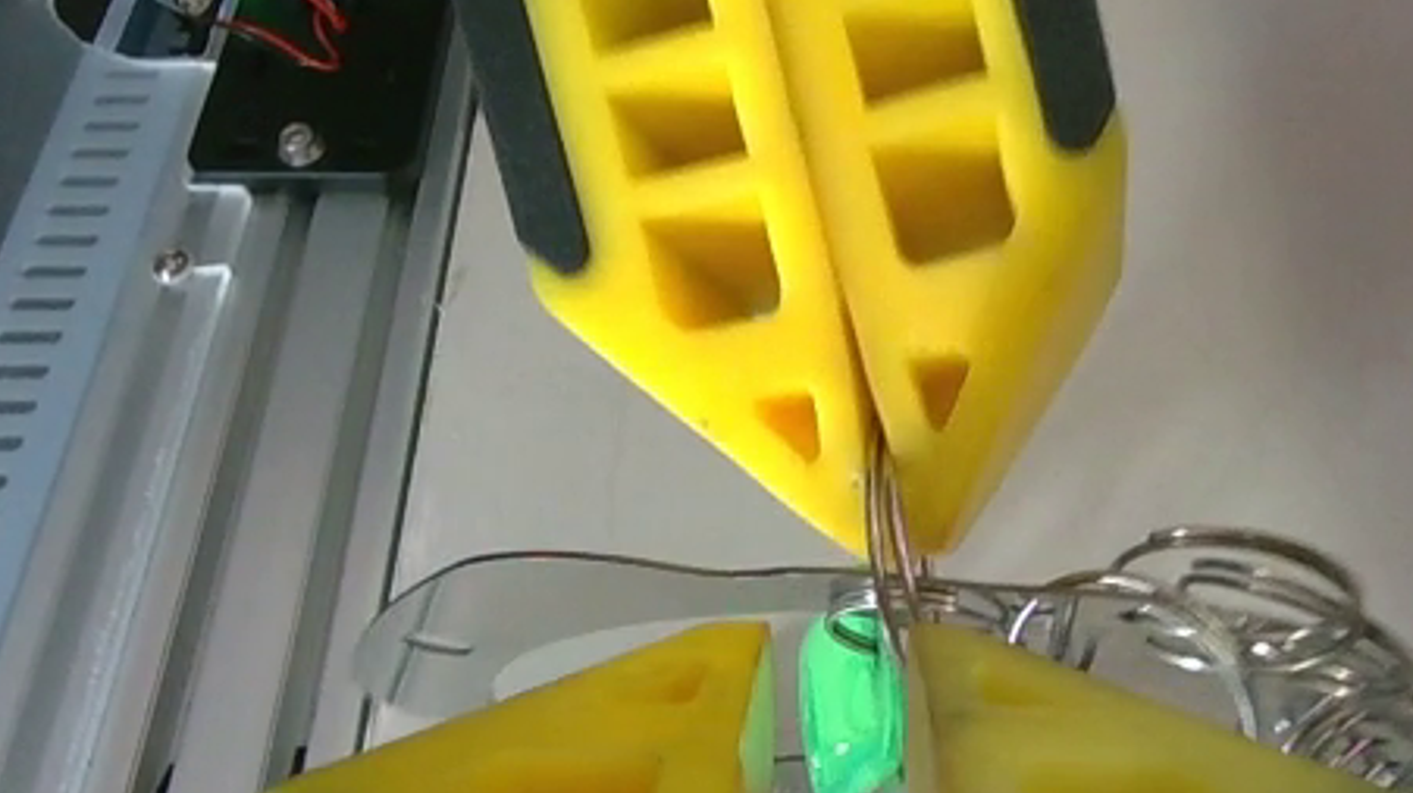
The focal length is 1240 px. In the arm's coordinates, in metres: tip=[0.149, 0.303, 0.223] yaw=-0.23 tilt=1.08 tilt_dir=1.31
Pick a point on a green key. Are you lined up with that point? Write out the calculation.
Green key: pixel (850, 716)
Going straight down, the gripper lands at: (823, 768)
Offset right in the image ≈ 0.003 m
Offset up in the image ≈ 0.004 m
Image right, in the arm's axes = (cos(yaw), sin(yaw)) = (cos(-0.23), sin(-0.23)) = (0.974, -0.228)
Image up, in the arm's axes = (-sin(yaw), cos(yaw)) = (0.228, 0.974)
Move = offset right × image right + offset up × image up = 0.003 × (0.974, -0.228) + 0.004 × (0.228, 0.974) = (0.004, 0.003) m
New position = tip + move = (0.149, 0.303) + (0.004, 0.003) = (0.153, 0.306) m
Length of the move = √(0.004² + 0.003²) = 0.005 m
Lined up (within 0.02 m)? 0.005 < 0.02, so yes
